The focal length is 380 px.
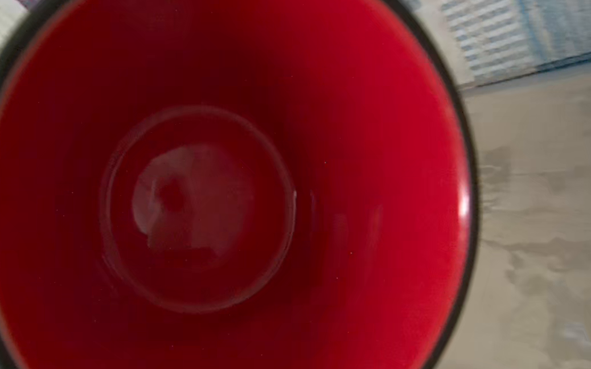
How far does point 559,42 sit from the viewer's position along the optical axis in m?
0.47

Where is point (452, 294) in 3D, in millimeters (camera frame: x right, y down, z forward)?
(28, 19, 74)

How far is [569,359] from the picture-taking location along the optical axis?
285 mm

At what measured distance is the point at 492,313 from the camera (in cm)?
33.6

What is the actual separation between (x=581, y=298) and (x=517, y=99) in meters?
0.23

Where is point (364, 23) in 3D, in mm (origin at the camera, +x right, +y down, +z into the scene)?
(11, -26, 75)

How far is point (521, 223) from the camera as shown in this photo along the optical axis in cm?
37.2

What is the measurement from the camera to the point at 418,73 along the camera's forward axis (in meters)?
0.08

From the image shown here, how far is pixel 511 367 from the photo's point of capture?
302mm

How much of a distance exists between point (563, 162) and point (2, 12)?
0.77 metres

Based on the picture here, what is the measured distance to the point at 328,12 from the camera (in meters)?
0.08

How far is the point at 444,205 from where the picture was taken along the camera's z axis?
0.260 ft

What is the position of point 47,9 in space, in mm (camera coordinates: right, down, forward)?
(-37, -24, 55)

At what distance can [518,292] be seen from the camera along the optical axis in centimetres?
33.5
